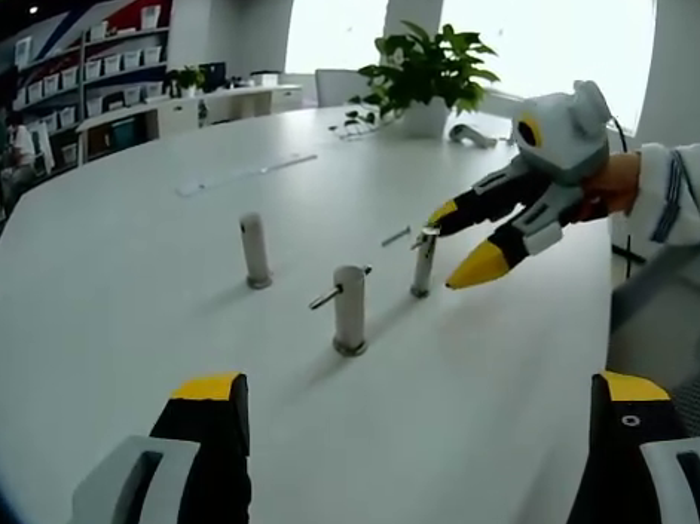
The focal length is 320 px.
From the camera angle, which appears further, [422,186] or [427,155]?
[427,155]

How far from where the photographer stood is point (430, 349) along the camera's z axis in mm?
224

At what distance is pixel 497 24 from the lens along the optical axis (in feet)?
5.82

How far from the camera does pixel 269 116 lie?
1.09m

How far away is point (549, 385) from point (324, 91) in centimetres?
173.8

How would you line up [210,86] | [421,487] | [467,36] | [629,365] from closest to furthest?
[421,487]
[629,365]
[467,36]
[210,86]

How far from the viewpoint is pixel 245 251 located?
263 millimetres

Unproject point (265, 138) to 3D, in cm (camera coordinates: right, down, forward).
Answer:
(-23.2, -31.2, 75.9)

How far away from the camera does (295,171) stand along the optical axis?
0.55 meters

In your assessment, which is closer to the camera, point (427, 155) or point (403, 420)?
point (403, 420)

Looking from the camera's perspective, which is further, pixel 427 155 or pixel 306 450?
pixel 427 155

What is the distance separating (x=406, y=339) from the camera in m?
0.23

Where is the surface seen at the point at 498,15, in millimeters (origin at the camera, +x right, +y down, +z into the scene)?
(1074, -1974, 1726)

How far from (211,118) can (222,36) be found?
1819 mm

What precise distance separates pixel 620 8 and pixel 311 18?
11.410 ft

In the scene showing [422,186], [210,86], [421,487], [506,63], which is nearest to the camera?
[421,487]

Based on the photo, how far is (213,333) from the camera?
232mm

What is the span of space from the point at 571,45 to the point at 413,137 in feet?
6.35

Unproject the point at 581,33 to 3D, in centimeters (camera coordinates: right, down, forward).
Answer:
(158.1, -167.4, 135.1)

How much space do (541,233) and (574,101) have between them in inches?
4.19

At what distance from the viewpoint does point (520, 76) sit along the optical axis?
6.106 feet

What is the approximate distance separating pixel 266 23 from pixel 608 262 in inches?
207.20

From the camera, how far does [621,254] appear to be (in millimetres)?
1720
